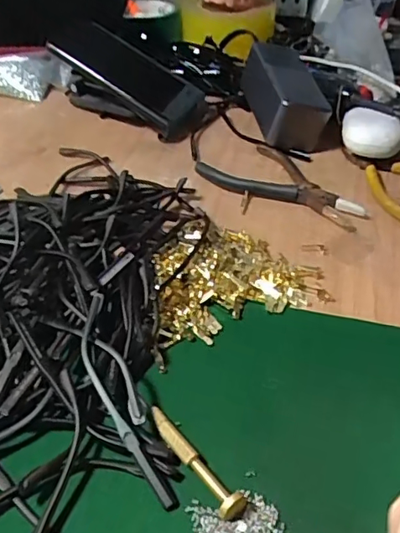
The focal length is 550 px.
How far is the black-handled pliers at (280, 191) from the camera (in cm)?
48.6
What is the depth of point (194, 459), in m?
0.281
